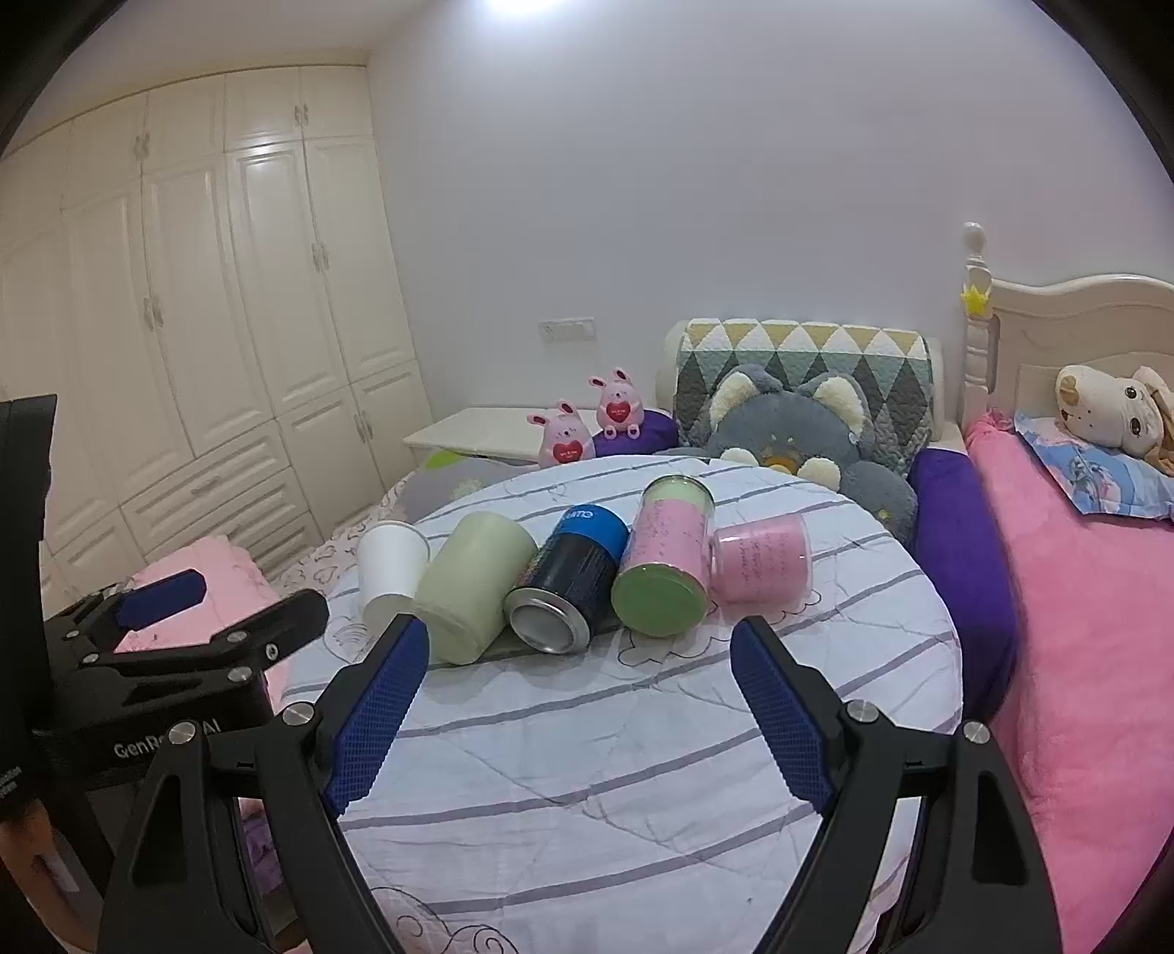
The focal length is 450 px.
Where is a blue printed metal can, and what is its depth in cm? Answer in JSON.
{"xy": [560, 601], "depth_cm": 28.6}
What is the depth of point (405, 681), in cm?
9.9
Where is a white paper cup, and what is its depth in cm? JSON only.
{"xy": [393, 551], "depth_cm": 35.6}
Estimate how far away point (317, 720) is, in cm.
6.9
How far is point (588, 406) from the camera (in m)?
1.615
